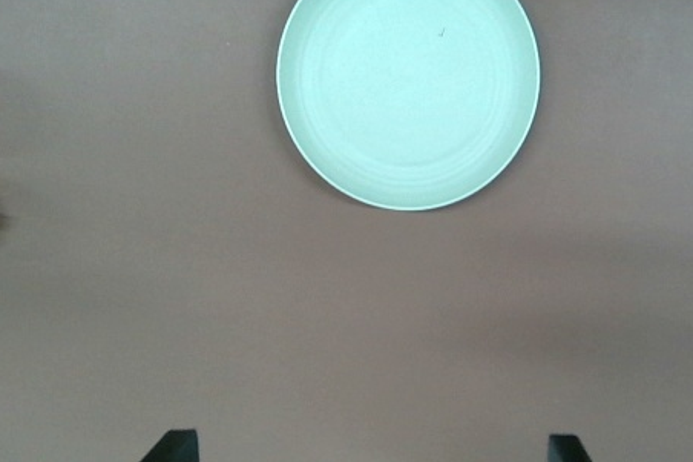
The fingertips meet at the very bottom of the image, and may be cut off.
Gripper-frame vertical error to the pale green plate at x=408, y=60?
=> The gripper should go 16.7 centimeters up.
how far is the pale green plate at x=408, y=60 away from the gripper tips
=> Around 41.6 centimeters, I'd say.
